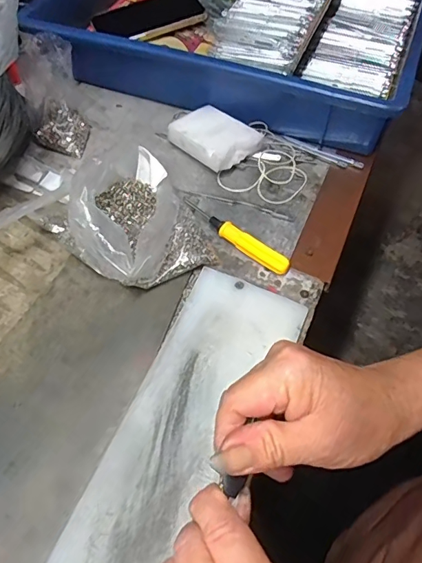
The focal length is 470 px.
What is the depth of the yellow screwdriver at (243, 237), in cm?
42.1
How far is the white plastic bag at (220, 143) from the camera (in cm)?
48.6
